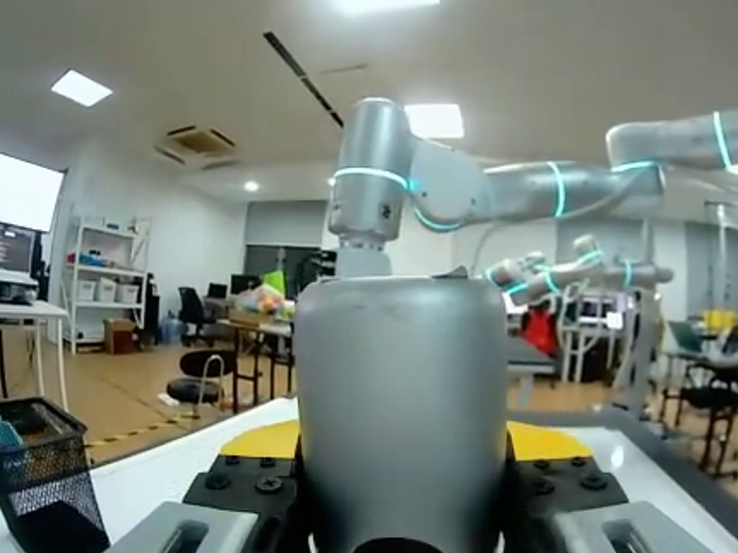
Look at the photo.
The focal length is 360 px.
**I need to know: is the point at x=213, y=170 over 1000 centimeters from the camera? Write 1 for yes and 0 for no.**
0

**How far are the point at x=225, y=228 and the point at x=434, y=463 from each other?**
Just about 638.2 centimeters.

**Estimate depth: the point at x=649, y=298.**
Depth: 162.2 centimeters.

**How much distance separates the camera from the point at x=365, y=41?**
209.5 centimeters, roughly.

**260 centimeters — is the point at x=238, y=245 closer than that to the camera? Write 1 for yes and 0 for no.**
0

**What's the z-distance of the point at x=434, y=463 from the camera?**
Roughly 7.0 centimeters.

